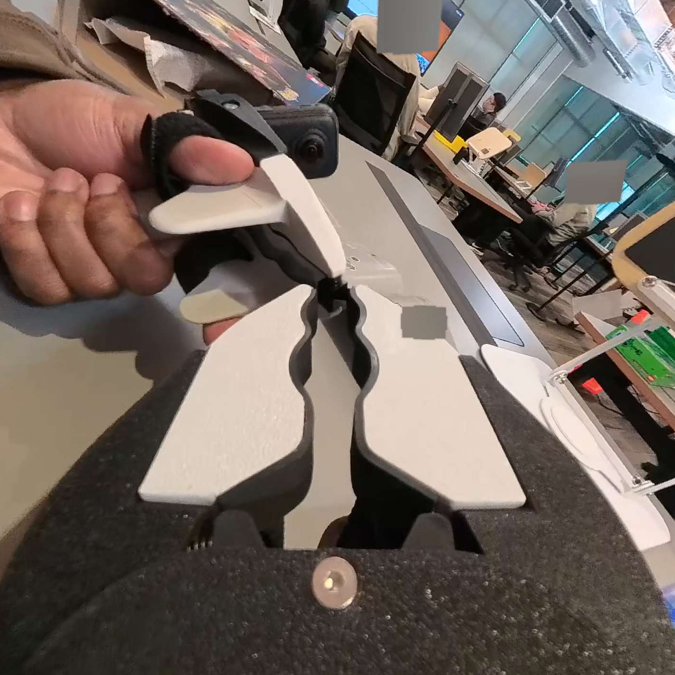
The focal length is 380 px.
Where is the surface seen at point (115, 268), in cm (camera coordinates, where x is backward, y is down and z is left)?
(-17.2, -3.3, 10.1)

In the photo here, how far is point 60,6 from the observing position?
36.1cm

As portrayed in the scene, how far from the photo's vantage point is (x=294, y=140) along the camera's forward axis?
237 mm

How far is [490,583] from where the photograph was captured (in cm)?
5.3

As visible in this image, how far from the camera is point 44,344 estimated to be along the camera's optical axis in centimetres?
18.4

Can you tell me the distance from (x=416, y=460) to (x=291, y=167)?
12.1 cm

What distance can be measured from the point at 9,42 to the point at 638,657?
30.3 cm

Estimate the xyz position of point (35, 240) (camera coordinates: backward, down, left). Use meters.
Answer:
(-0.161, -0.042, 0.130)

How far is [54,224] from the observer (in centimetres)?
15.9

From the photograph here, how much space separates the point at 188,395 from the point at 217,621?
44mm

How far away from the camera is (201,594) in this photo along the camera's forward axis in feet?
0.166

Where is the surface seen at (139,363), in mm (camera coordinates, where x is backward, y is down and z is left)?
(-206, 12, 106)

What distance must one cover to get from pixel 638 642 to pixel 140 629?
6.2cm

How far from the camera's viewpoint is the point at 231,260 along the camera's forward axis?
0.184 meters

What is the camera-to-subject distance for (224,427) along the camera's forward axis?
0.076 m

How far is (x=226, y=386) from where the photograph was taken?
0.085 metres
